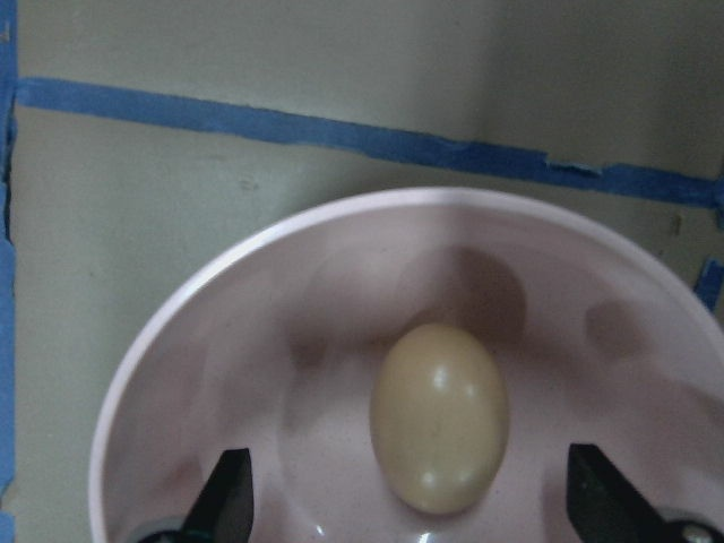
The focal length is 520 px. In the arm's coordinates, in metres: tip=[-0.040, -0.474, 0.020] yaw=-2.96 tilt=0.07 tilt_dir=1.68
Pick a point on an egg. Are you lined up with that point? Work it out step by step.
Egg: at (440, 420)
Going straight down, the gripper lands at: (405, 461)
Offset right in the image: about 0.009 m
Offset up in the image: about 0.019 m
Image right, in the arm's axes = (cos(yaw), sin(yaw)) = (cos(-2.96), sin(-2.96)) = (-0.984, -0.181)
Image up, in the arm's axes = (-sin(yaw), cos(yaw)) = (0.181, -0.984)
Move = offset right * image right + offset up * image up = 0.009 * (-0.984, -0.181) + 0.019 * (0.181, -0.984) = (-0.005, -0.020) m
Target = tip + move = (-0.040, -0.474) + (-0.005, -0.020) = (-0.045, -0.494) m
Length of the move = sqrt((-0.005)^2 + (-0.020)^2) = 0.021 m
Lined up (within 0.02 m)? 0.021 >= 0.02, so no
